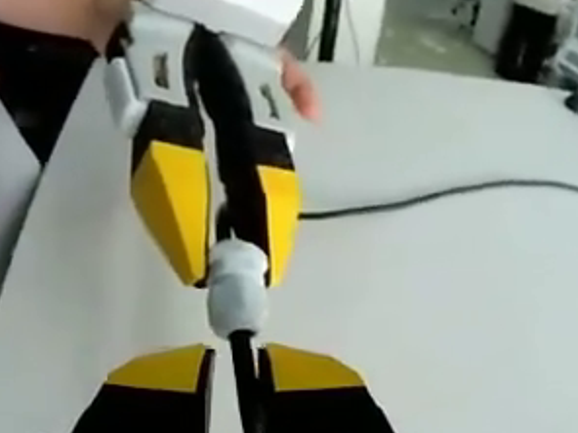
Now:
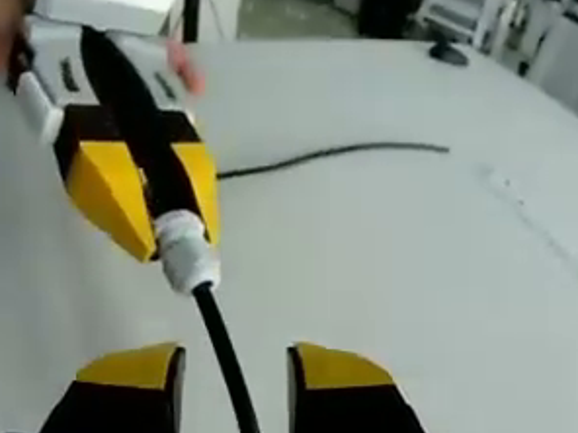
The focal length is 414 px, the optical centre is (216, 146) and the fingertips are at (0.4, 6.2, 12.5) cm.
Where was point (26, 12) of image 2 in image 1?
out of view
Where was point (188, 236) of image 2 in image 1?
[242, 274]
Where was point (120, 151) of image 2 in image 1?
[196, 160]
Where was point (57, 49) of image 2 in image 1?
[159, 42]
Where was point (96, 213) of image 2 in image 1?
[153, 221]
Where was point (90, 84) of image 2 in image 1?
[184, 84]
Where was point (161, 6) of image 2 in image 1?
[282, 16]
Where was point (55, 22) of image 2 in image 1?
[164, 14]
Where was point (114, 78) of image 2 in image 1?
[216, 84]
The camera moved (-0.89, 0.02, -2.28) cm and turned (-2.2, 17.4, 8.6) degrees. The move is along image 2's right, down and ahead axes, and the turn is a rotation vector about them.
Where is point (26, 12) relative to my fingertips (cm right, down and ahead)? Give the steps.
Match in image 1: out of view, so can't triangulate
Estimated depth ≈ 21.4 cm
Right of the camera ≈ -11.1 cm
Down from the camera ≈ -7.8 cm
From the fingertips = (right, down, depth) - fingertips = (-11.1, -7.8, 21.4) - (0.4, 6.2, 12.5) = (-11.5, -14.0, 8.9) cm
Between the fingers? no
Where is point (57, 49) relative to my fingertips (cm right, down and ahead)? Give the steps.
Match in image 1: (159, 42)
Lens distortion: too large to triangulate
Estimated depth ≈ 18.8 cm
Right of the camera ≈ -7.8 cm
Down from the camera ≈ -4.8 cm
From the fingertips = (right, down, depth) - fingertips = (-7.8, -4.8, 18.8) - (0.4, 6.2, 12.5) = (-8.2, -11.0, 6.3) cm
Between the fingers? no
